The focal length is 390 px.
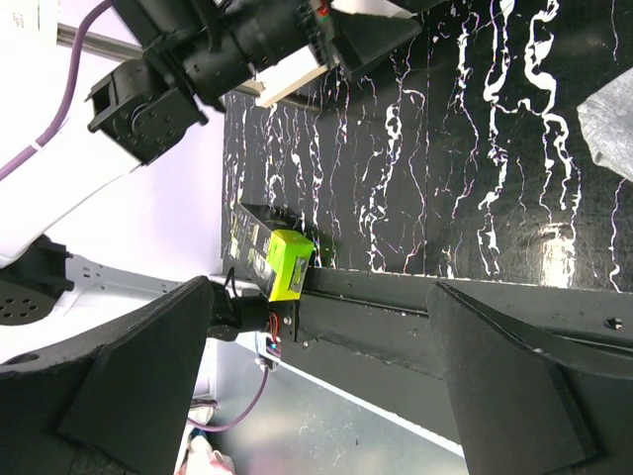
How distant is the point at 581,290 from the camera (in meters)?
0.30

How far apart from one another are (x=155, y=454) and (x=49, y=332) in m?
0.83

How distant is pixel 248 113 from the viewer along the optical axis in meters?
0.79

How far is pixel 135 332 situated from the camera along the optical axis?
0.308 feet

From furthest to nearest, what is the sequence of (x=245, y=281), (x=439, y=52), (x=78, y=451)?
(x=245, y=281), (x=439, y=52), (x=78, y=451)

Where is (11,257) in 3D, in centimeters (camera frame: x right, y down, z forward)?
(-30.0, 1.6, 37.2)

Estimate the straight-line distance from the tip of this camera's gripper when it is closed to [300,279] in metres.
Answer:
0.44

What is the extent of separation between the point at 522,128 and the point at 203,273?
2.548 ft

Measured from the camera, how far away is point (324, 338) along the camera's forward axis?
55.7 cm

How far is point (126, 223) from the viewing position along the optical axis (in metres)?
0.83

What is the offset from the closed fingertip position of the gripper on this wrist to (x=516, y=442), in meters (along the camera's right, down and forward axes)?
(0.044, 0.024, -0.067)

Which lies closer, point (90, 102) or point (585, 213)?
point (585, 213)

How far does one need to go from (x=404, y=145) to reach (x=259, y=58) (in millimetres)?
195

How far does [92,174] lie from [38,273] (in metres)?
0.15

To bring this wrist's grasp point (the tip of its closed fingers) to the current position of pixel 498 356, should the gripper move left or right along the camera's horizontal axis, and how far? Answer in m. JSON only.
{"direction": "right", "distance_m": 0.044}

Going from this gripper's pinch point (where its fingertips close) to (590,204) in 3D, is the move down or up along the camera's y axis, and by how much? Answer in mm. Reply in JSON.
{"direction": "up", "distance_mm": 48}

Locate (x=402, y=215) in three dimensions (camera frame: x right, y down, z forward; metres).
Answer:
(0.094, -0.031, 0.448)

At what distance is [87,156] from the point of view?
33.3 cm

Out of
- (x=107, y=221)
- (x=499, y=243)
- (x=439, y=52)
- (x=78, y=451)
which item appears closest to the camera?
(x=78, y=451)

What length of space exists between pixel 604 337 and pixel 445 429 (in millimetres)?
179

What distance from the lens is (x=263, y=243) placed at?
0.61m

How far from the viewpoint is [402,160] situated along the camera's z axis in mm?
450

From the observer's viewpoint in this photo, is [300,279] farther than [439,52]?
Yes

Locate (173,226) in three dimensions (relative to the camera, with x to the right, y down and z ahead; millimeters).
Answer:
(-339, -36, 893)

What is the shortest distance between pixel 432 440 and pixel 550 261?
221mm

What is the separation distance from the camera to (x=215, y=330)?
0.60 metres

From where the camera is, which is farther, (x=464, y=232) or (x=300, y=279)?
(x=300, y=279)
